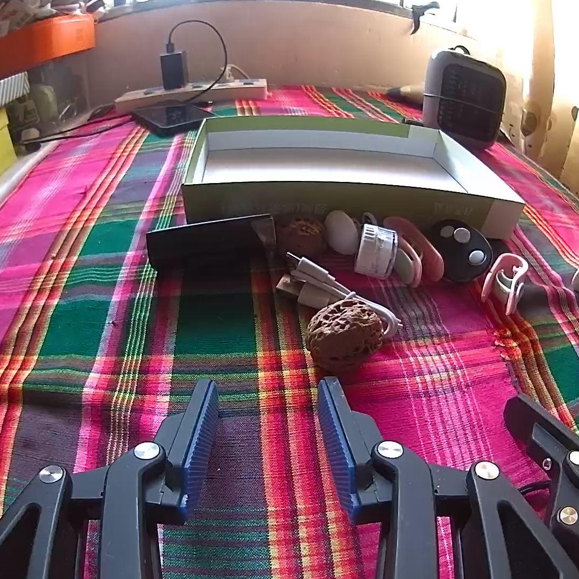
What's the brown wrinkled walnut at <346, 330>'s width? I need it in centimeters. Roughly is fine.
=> Around 3 cm
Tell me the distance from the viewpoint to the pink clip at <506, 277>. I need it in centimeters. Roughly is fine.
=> Around 16 cm
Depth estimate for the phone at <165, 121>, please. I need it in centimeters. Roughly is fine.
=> Around 35 cm
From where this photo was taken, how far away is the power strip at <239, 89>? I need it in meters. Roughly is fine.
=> Around 0.44 m
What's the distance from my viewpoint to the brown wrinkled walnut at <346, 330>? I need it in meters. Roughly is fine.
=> Around 0.12 m
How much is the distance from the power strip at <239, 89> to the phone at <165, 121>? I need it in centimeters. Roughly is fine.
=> Around 17 cm
